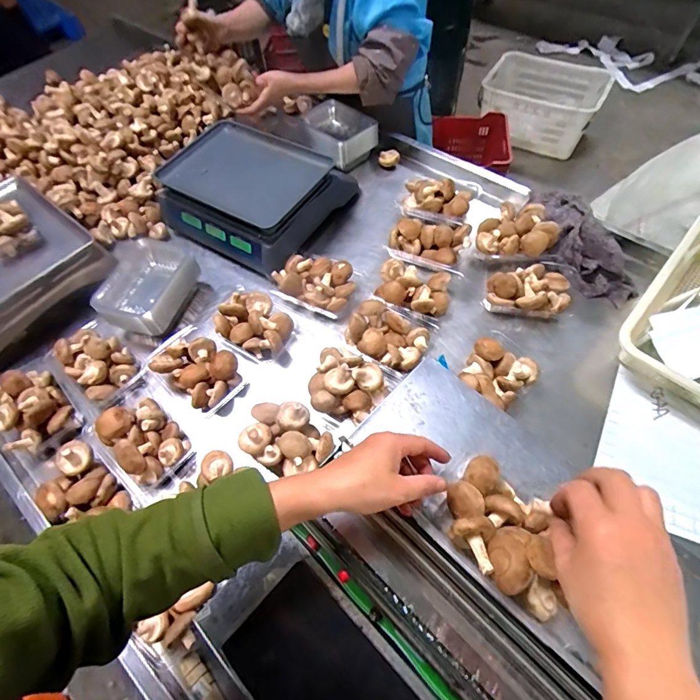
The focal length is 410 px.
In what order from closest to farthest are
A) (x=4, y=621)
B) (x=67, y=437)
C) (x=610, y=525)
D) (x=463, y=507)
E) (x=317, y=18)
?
(x=4, y=621)
(x=610, y=525)
(x=463, y=507)
(x=67, y=437)
(x=317, y=18)

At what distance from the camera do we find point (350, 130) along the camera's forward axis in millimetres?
1059

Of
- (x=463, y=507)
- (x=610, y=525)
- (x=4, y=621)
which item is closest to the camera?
(x=4, y=621)

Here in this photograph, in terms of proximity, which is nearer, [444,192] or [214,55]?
[444,192]

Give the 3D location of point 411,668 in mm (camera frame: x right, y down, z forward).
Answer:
(68, 348, 447)

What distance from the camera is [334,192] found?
2.980ft

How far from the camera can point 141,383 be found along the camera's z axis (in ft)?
2.46

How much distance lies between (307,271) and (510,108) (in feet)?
6.32

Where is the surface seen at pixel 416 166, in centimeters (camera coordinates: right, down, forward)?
(15.6, -43.1, 96.1)

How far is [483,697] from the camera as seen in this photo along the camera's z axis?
0.38m

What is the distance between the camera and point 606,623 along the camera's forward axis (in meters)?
0.28

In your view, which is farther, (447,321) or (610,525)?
(447,321)

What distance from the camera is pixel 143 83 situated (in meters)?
1.09

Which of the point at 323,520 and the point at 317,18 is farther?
the point at 317,18

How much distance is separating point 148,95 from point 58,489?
1009mm

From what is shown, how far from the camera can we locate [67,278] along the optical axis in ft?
2.65

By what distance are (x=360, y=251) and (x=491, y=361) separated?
1.286ft

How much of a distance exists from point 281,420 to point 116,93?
3.490ft

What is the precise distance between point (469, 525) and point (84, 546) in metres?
0.34

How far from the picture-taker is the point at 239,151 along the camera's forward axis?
2.918ft

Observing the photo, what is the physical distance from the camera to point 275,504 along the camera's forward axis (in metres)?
0.37

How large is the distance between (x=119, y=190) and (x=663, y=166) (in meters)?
1.71

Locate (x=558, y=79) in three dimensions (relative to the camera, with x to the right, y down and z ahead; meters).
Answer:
(1.138, -1.474, 2.227)
